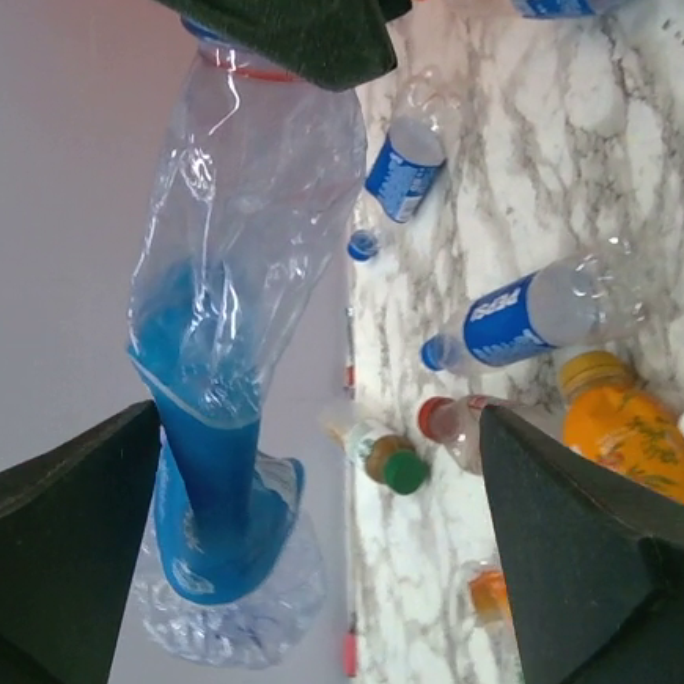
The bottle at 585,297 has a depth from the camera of 39.8 cm.
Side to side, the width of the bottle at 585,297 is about 5.0 cm.
